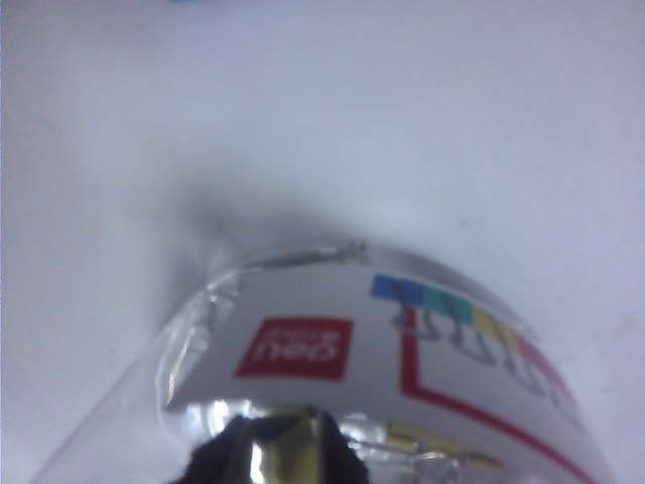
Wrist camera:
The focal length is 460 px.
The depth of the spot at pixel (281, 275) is 3.4 in.
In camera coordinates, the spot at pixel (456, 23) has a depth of 2.7 in.
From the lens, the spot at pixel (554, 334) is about 3.3 in away.
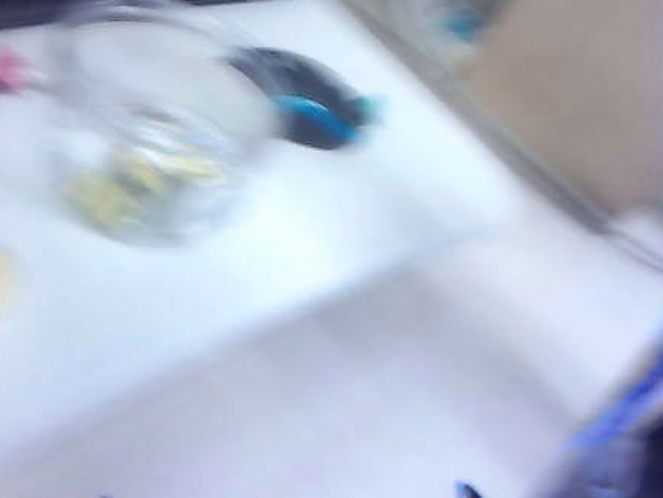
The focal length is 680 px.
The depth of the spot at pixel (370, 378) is 15.3 in.
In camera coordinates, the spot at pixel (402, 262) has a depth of 14.9 in.
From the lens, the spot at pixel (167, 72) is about 15.6 in away.
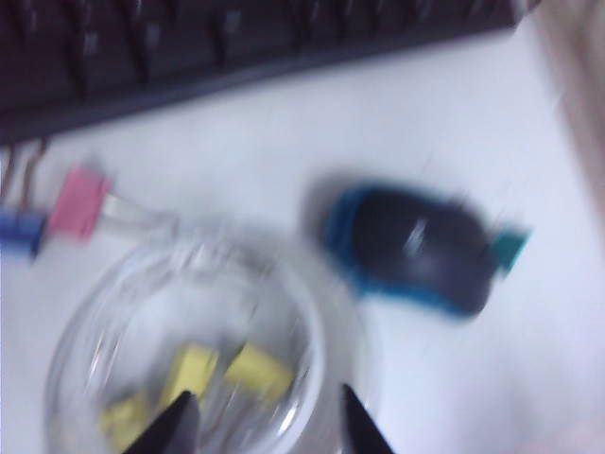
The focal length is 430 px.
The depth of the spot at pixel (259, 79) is 7.7 in.
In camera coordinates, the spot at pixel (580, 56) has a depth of 14.8 in.
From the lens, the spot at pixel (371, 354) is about 8.3 in away.
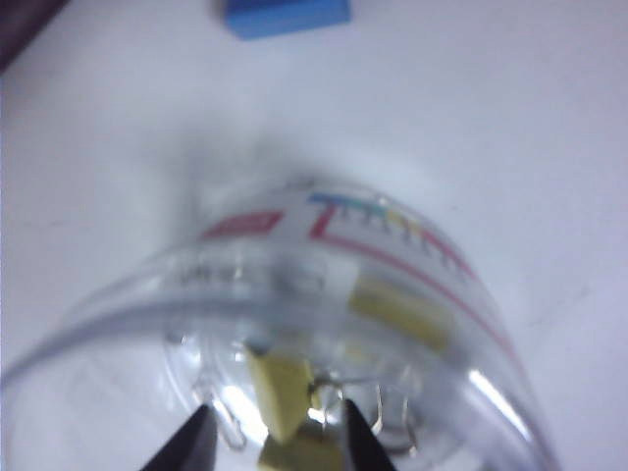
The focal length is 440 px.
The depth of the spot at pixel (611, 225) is 3.9 in.
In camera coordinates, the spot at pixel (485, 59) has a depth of 3.7 in.
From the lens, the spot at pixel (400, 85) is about 3.9 in away.
